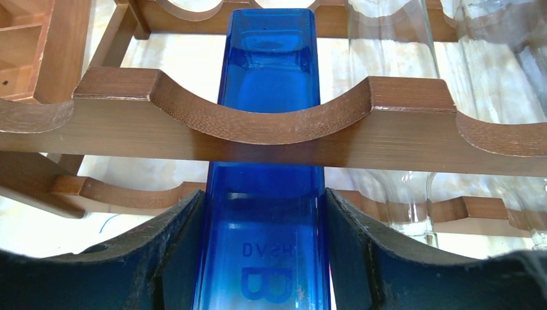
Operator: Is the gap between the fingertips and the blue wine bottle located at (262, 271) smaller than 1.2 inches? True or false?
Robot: False
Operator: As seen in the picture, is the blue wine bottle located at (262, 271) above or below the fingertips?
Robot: Below
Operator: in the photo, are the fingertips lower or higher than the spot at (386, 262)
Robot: Higher
